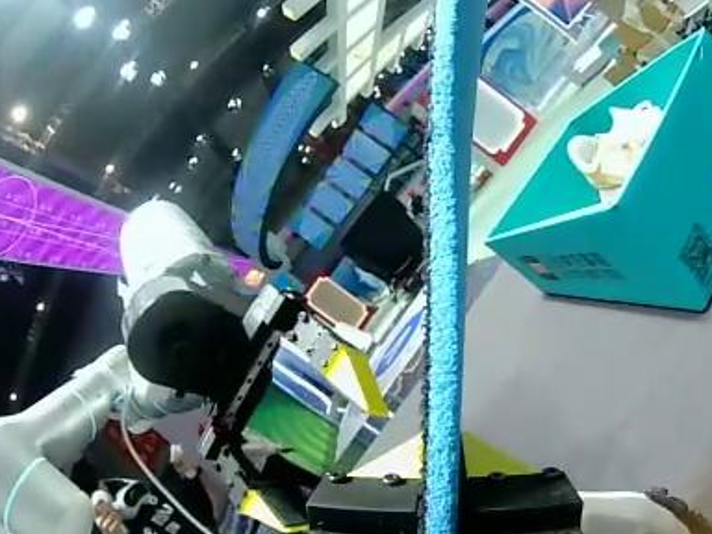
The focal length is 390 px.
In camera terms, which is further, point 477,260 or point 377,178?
point 377,178

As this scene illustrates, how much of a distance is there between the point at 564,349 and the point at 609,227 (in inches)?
9.00

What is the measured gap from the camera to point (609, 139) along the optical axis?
435 millimetres

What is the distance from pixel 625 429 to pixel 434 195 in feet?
1.058

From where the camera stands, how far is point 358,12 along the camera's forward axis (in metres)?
6.909

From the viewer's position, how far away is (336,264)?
7799 millimetres

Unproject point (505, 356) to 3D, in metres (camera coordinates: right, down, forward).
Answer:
(0.239, 0.146, 0.591)

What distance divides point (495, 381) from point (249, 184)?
7632 mm

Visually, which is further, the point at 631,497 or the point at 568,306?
the point at 568,306

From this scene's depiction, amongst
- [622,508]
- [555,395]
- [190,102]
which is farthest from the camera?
[190,102]

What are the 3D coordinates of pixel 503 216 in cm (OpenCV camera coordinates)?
(23.8, -8.6, 60.7)

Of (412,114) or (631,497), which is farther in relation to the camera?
(412,114)

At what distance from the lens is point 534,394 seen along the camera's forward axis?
438 millimetres

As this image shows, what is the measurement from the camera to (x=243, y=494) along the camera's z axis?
0.690 feet

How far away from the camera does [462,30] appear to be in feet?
0.210

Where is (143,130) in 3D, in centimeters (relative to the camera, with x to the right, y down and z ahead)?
(-384.9, -237.3, 592.0)

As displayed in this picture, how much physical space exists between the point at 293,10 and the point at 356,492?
783.7 cm

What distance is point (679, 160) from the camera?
241mm

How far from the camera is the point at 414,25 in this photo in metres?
7.364

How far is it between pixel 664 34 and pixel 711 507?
4341 millimetres

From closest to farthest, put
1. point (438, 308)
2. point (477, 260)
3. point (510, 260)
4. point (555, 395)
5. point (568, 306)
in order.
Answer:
point (438, 308), point (555, 395), point (568, 306), point (510, 260), point (477, 260)

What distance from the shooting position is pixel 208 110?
6.683 metres

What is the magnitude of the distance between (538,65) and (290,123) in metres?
4.921
